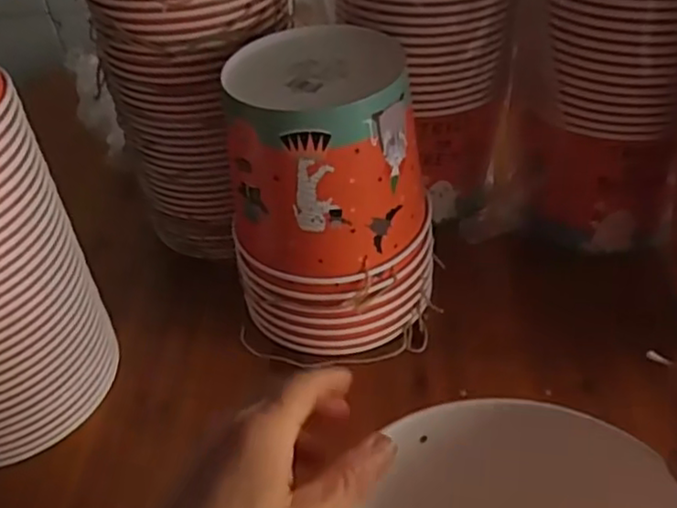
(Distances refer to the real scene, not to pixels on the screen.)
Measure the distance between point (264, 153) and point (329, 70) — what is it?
77 mm

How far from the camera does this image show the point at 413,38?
1.722 ft

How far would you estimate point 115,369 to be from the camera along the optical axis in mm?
546

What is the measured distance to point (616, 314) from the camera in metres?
0.563

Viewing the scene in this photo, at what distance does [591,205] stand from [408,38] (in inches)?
8.28

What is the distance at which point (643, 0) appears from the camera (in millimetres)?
452

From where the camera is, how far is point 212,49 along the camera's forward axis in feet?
1.695

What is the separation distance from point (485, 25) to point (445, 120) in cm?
8.9

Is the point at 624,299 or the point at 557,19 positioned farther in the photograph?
the point at 624,299

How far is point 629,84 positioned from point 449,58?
0.443 feet

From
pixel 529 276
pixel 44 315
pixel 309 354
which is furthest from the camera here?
pixel 529 276

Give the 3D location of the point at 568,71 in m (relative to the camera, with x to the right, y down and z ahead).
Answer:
(0.175, -0.139, 0.510)

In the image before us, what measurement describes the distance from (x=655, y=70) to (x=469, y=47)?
0.448 feet

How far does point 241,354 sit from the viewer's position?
55.5cm

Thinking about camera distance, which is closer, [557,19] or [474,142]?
[557,19]

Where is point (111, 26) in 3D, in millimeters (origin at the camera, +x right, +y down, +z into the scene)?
(-174, -174, 514)

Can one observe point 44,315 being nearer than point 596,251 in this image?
Yes

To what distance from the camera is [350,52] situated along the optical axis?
47.3cm

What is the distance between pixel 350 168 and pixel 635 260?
29.8 cm

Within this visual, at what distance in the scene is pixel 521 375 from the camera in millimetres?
522

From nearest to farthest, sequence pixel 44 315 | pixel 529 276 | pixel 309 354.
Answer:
pixel 44 315 < pixel 309 354 < pixel 529 276

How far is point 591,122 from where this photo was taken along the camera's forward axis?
520 millimetres

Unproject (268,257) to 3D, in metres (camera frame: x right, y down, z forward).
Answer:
(-0.053, 0.002, 0.512)
